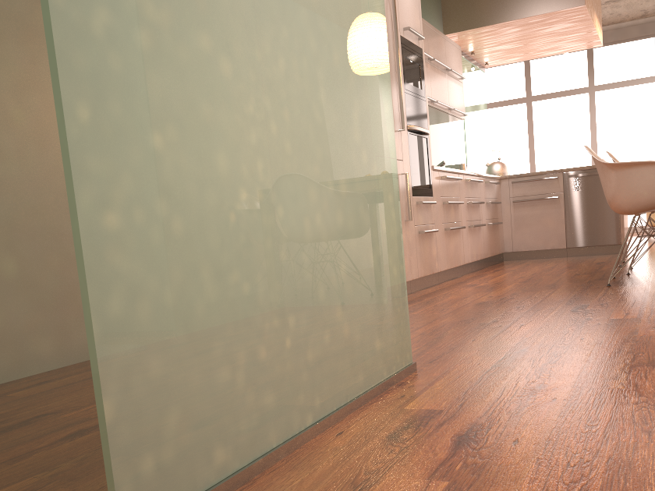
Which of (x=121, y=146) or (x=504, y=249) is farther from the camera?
(x=504, y=249)

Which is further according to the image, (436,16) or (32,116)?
(436,16)

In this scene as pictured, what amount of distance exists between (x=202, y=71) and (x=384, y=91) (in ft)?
2.99

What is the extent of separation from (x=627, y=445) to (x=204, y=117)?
1.01m

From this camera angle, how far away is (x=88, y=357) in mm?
3023

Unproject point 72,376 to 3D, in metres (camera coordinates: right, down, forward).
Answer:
(-0.99, 0.51, 2.65)

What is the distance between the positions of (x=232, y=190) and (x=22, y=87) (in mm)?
1928

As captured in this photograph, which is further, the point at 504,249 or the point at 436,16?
the point at 436,16

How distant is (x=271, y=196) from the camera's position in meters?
1.47

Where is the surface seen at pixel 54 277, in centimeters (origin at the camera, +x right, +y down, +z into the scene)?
(-114, 14, 291)

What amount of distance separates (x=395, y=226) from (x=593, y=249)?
5.47 metres

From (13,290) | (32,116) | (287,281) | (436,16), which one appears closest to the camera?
(287,281)

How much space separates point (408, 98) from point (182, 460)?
4.09m

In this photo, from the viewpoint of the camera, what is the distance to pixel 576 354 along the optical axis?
86.3 inches

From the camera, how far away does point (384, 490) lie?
1.17 m

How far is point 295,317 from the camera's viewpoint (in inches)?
59.8

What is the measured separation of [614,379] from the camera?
5.94 ft

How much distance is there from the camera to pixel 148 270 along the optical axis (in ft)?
3.63

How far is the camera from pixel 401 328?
2.10 metres

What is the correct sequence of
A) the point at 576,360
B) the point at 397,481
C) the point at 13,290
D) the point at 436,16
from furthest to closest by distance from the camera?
the point at 436,16 → the point at 13,290 → the point at 576,360 → the point at 397,481

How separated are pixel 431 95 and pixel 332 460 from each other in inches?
216

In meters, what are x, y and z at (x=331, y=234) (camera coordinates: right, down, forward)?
(0.01, -0.02, 1.71)

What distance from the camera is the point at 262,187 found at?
4.72ft
